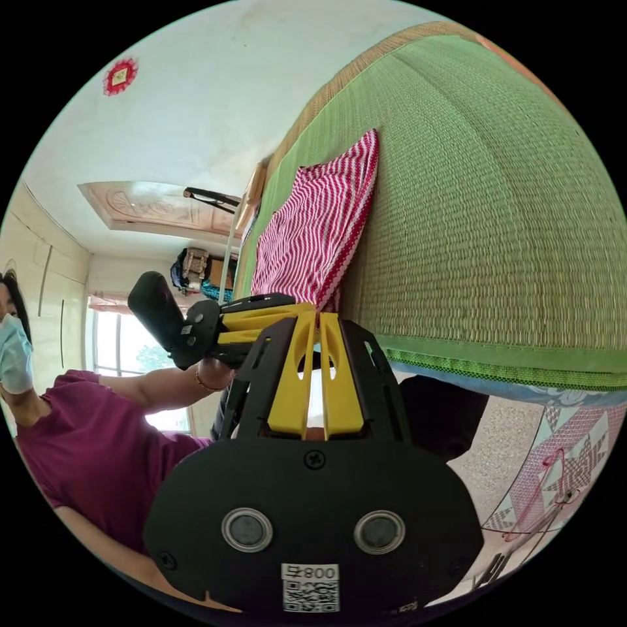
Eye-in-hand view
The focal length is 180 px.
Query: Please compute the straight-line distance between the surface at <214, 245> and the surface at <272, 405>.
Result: 306.1 centimeters
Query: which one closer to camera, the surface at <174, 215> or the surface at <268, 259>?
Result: the surface at <268, 259>
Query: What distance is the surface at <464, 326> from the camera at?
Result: 12.8 centimeters
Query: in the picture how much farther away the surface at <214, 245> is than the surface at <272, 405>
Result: 236.2 centimeters
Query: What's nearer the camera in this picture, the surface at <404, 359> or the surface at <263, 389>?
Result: the surface at <263, 389>
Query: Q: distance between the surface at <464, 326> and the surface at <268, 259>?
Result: 63.5 centimeters
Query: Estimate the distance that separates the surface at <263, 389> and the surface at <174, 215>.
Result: 281.3 centimeters
